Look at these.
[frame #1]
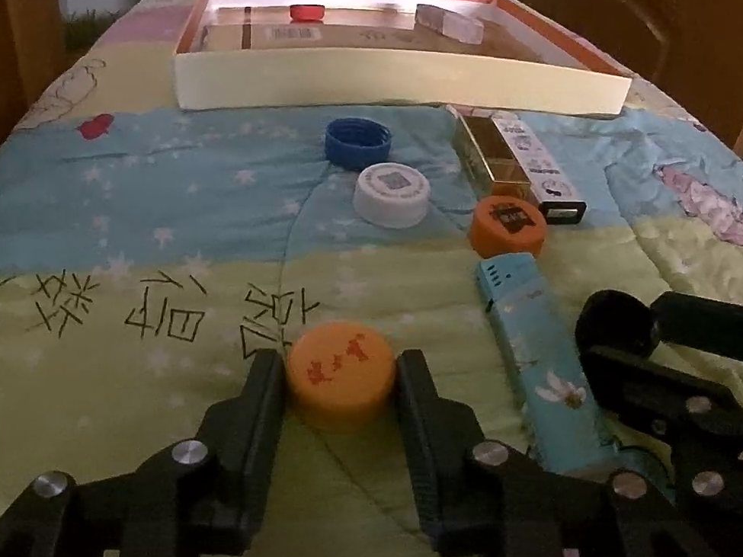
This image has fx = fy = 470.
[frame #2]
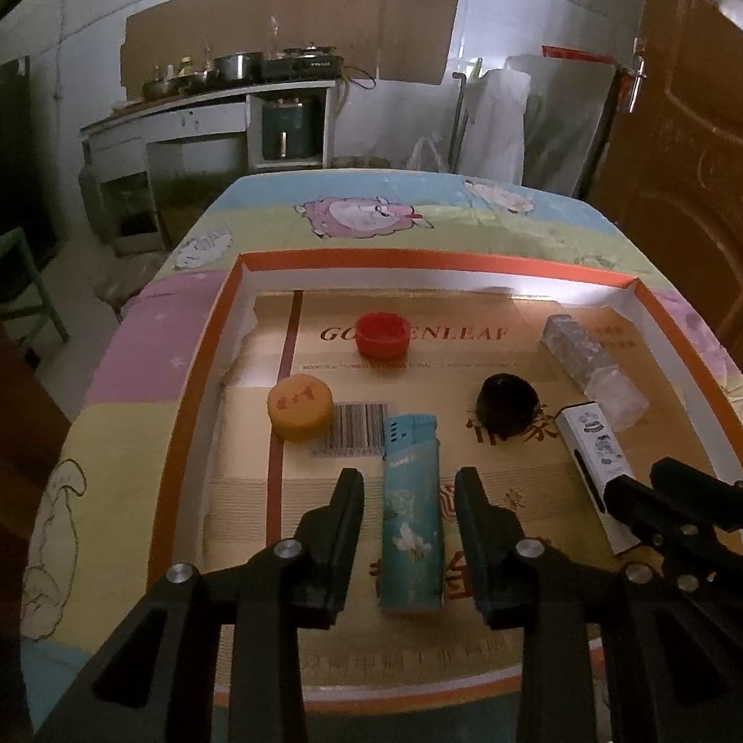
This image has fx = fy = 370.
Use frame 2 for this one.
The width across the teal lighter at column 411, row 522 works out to 0.021 m.
